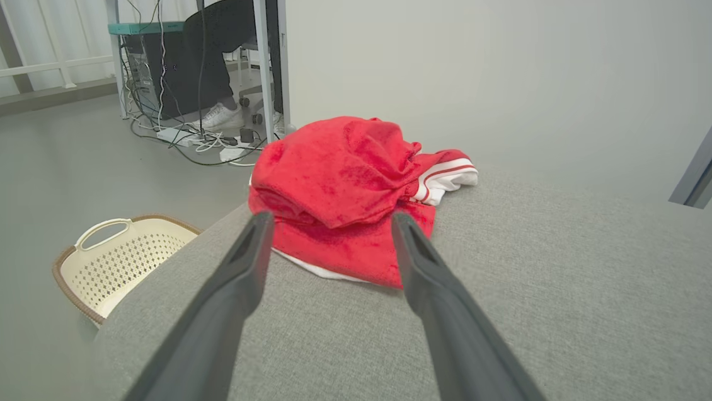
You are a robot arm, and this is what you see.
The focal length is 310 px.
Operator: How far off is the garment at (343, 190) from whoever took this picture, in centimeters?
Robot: About 26.8 cm.
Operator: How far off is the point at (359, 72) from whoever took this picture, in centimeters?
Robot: About 82.6 cm.
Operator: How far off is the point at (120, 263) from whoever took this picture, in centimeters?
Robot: About 66.3 cm.
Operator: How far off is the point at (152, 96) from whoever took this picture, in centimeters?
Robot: About 163.8 cm.
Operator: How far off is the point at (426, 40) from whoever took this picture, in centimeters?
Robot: About 72.1 cm.
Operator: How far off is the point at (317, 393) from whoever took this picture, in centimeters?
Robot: About 18.4 cm.
